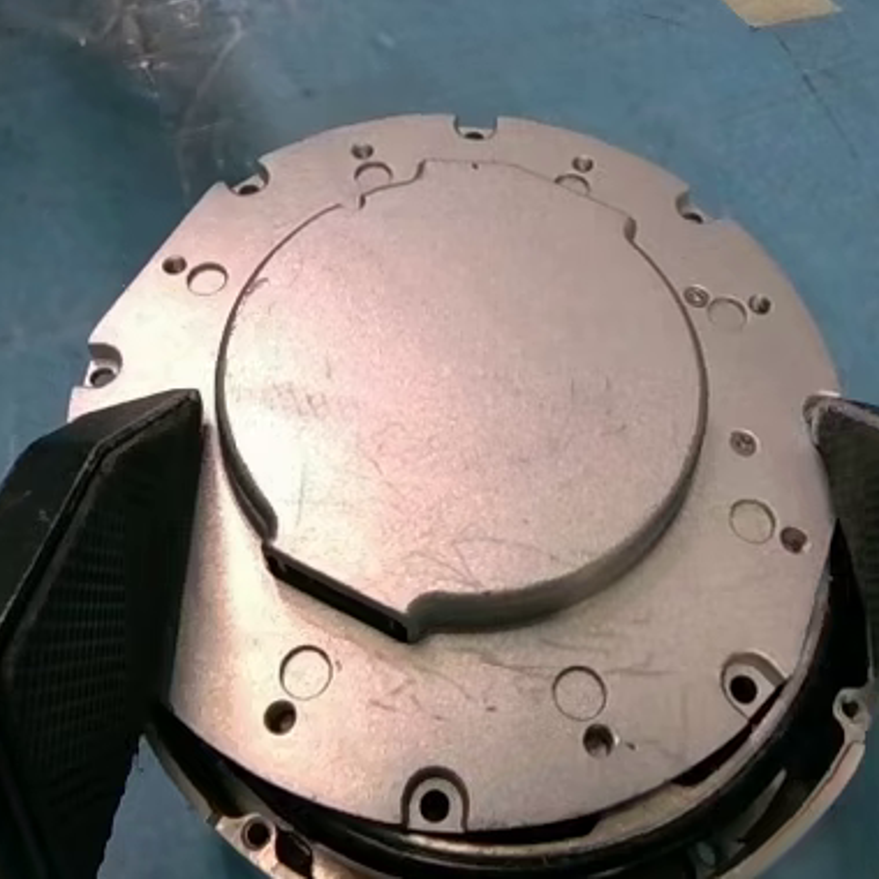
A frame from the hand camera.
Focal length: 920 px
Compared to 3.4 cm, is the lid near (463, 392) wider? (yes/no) yes
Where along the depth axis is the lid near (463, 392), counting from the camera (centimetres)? About 9.4 cm.
